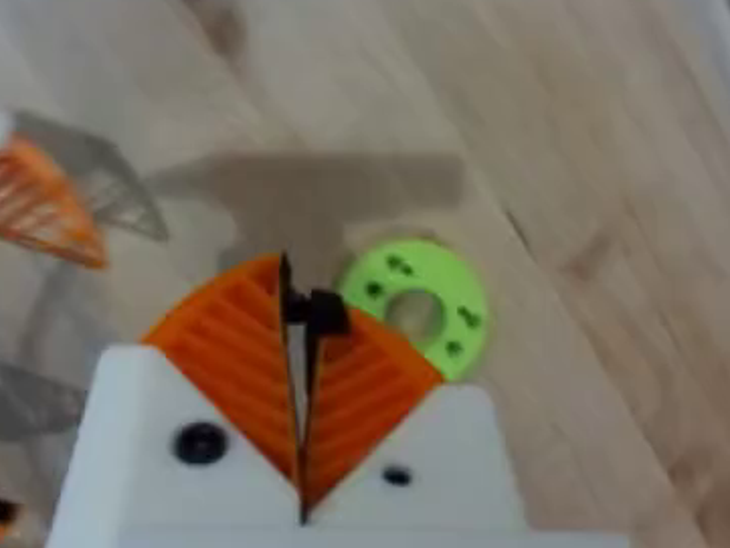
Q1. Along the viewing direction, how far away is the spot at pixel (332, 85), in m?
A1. 0.42

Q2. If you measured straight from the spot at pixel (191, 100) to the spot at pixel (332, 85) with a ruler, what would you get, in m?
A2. 0.08

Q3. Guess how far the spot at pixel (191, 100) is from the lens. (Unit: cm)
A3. 40

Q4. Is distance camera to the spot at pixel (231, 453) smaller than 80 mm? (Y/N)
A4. N

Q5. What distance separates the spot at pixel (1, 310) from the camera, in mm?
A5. 399

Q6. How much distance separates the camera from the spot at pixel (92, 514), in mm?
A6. 121

